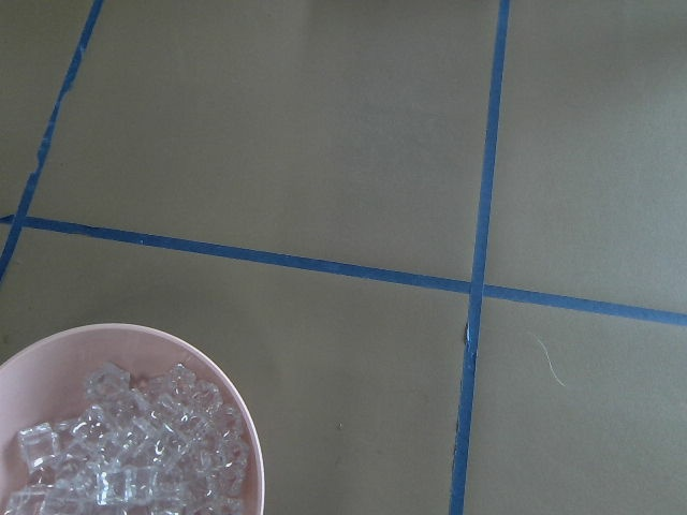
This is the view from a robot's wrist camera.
What is the depth value of the surface at (220,282)?
41.9 centimetres.

Which one is closer up, the surface at (503,412) or the surface at (628,96)?
The surface at (503,412).

The surface at (638,469) and the surface at (503,412): distance?
10.7 centimetres.

Estimate the distance between the camera and the surface at (549,361).
39.6 centimetres.

Now find how far the surface at (220,282) is from the surface at (467,288).
20.7 centimetres.

